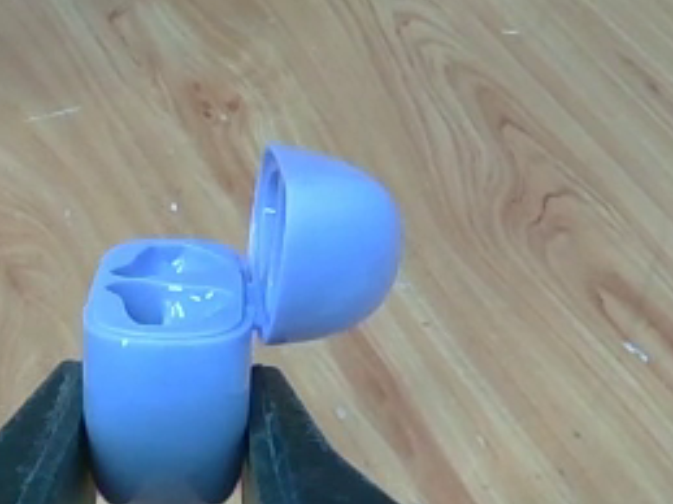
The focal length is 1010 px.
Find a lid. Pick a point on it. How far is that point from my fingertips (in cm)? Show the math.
Where the fingertips would meet: pixel (172, 391), depth ≈ 14.9 cm
Lid: pixel (323, 240), depth ≈ 11.9 cm
Forward = object depth - fingertip depth = 11.9 - 14.9 = -3.0 cm
Right of the fingertips ≈ 1.9 cm
Down from the fingertips ≈ -2.2 cm
Distance = √(forward² + right² + down²) = √((-3.0)² + 1.9² + (-2.2)²) = 4.2 cm
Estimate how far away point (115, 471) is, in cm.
12.2
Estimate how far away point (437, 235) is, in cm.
37.0
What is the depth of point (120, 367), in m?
0.117
